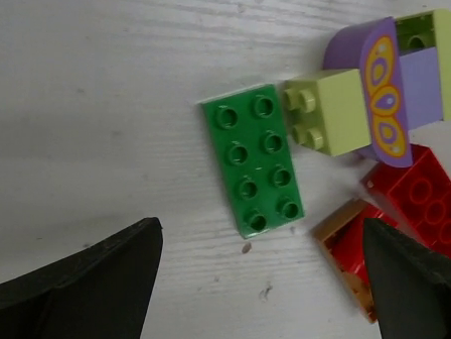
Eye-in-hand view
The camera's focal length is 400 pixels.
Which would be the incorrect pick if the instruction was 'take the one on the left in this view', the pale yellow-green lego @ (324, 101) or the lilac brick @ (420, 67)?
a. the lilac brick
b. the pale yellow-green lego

a

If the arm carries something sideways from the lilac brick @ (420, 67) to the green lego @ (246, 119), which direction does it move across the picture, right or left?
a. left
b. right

a

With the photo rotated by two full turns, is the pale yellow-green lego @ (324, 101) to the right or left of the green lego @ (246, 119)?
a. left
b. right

b

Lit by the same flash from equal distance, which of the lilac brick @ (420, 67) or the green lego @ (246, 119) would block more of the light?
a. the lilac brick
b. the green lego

b

